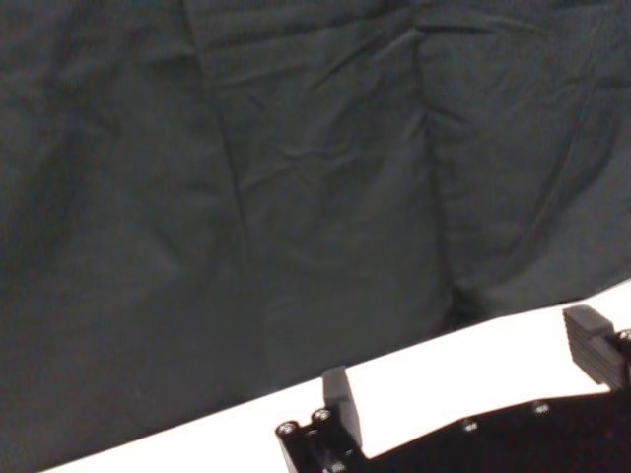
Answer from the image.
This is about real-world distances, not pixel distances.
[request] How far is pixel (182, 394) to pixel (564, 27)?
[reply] Approximately 408 mm.
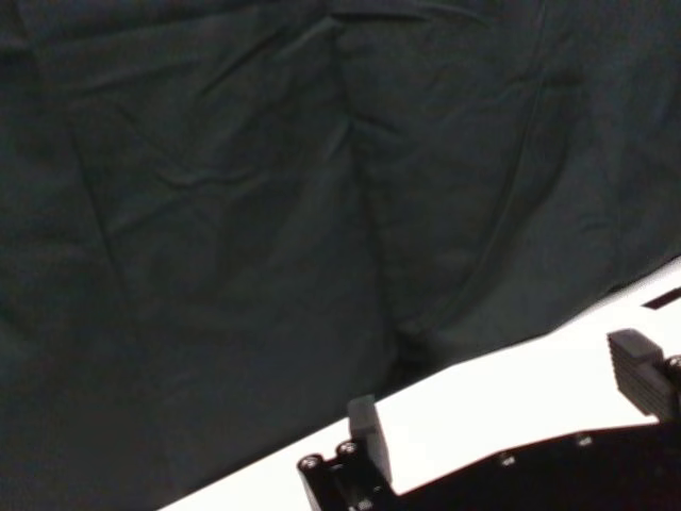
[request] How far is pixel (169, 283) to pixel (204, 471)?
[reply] Approximately 123 mm.
